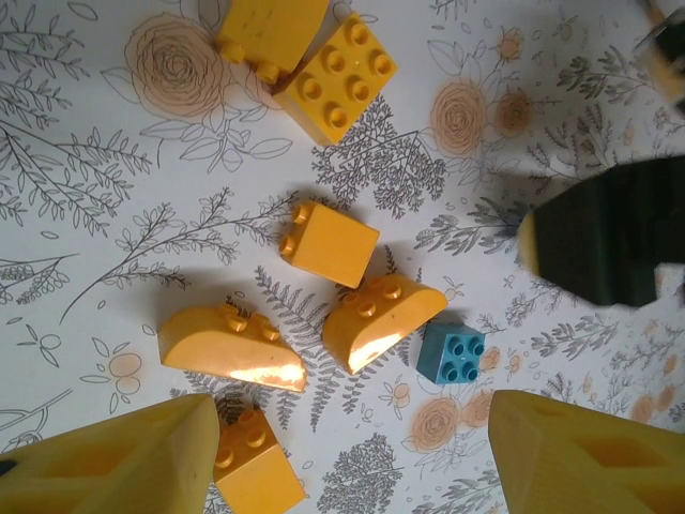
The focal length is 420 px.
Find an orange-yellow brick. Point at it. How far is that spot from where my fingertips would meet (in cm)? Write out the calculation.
Where the fingertips would meet: pixel (354, 410), depth ≈ 9.4 cm
Orange-yellow brick: pixel (332, 90), depth ≈ 17.9 cm
Ahead = object depth − fingertip depth = 17.9 − 9.4 = 8.5 cm
Right of the fingertips ≈ -0.8 cm
Down from the fingertips ≈ -10.6 cm
Total distance = √(ahead² + right² + down²) = √(8.5² + (-0.8)² + (-10.6)²) = 13.6 cm
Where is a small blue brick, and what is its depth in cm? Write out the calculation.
Pixel: (453, 348)
Edges: (444, 383), (458, 325)
Apparent size = √((458 − 444)² + (383 − 325)²) = 60 px
Physical size ≈ 3.6 cm
Distance from the camera = focal length × physical size / apparent size = 420 × 3.6 / 60 = 25.2 cm
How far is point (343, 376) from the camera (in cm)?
23.7
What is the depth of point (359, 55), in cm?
18.1
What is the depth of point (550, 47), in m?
0.255
